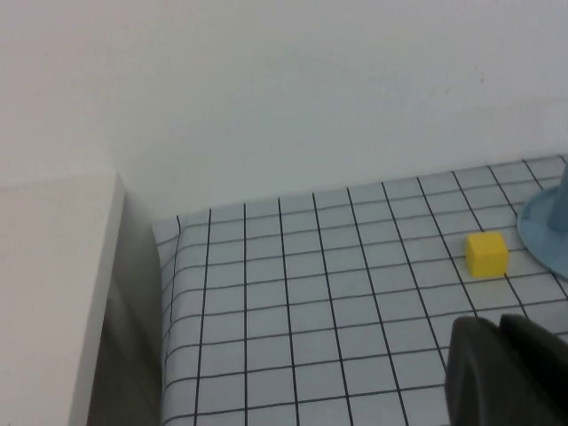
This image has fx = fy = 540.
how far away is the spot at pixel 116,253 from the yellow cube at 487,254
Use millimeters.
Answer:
538
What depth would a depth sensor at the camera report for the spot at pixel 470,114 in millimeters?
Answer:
717
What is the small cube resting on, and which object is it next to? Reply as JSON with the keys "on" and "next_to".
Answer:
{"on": "white surface with a black grid", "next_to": "blue round dish"}
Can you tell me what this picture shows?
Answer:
A yellow cube sits beside a blue round dish on a white surface marked with a black grid, with a dark gripper at the lower right.
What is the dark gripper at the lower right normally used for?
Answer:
Grasping and moving objects
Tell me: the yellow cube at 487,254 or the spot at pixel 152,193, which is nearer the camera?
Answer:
yellow cube at 487,254
